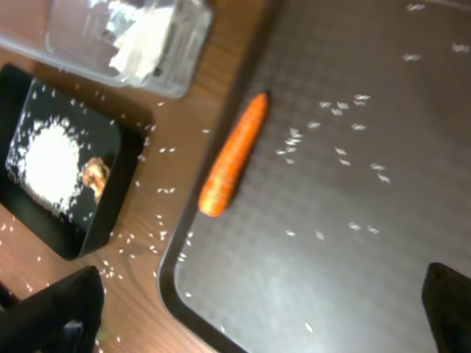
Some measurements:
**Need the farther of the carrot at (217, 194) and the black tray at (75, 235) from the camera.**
It would be the black tray.

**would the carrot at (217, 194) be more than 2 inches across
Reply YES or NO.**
NO

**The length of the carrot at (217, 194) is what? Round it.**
About 5 inches, I think.

